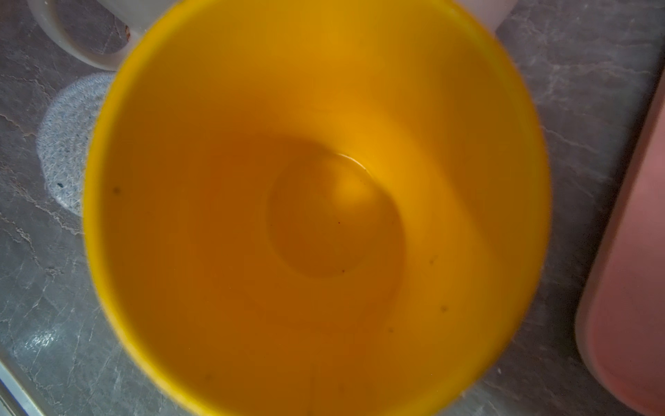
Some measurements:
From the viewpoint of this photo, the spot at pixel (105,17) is 0.19 m away.
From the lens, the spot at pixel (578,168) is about 0.14 m away.
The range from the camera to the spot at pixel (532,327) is 0.14 m.
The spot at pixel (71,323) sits 0.17 m from the camera.
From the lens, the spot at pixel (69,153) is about 0.18 m away.
